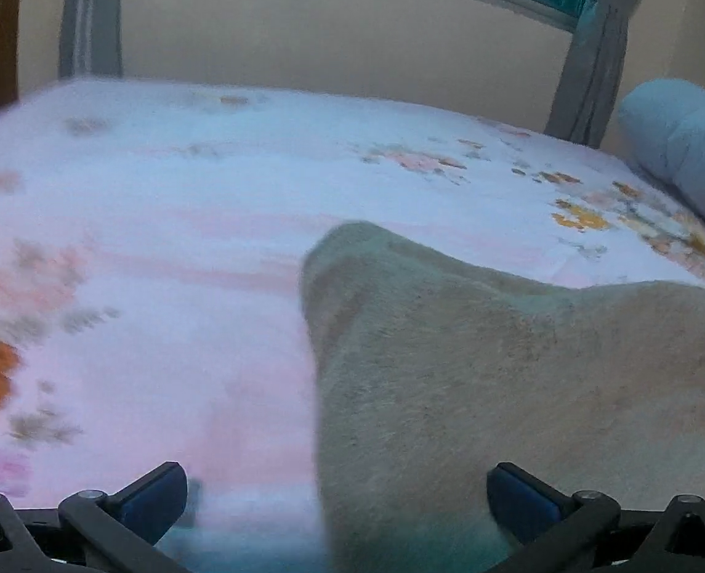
What depth does the camera see the spot at 601,35 at? Report lengths in inches. Leave out the unit.
=> 49.2
Taking depth into account, what's the distance between the spot at 692,87 and the spot at 571,81? Report lengths in inches. Leave out the unit.
=> 25.3
Estimate how far the spot at 92,33 lies from the spot at 343,0 in the physical scene. Report lengths in inches. Leave out the unit.
=> 30.4
Check: the spot at 571,81 nearer than 40 inches to camera?
=> No.
Determine the additional camera distance of the spot at 343,0 over the spot at 85,91. Report lengths in inches. Leave out the unit.
=> 20.0
